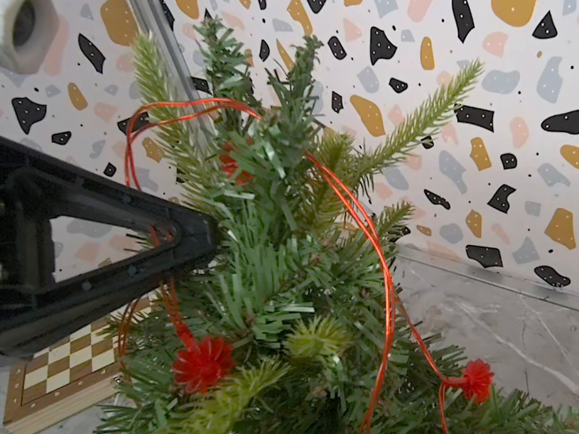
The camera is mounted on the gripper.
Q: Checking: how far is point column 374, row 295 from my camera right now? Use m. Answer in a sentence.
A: The range from the camera to point column 374, row 295 is 0.183 m.
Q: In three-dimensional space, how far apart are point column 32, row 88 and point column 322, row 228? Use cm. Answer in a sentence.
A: The distance separating point column 32, row 88 and point column 322, row 228 is roughly 70.7 cm.
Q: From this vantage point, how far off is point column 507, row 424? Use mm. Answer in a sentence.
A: Looking through the camera, point column 507, row 424 is about 188 mm away.
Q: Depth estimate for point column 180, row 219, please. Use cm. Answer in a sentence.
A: The range from the camera to point column 180, row 219 is 20.6 cm.
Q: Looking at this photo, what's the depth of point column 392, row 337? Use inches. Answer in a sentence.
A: The distance between the lens and point column 392, row 337 is 7.3 in.
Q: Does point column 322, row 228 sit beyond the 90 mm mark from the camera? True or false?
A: true
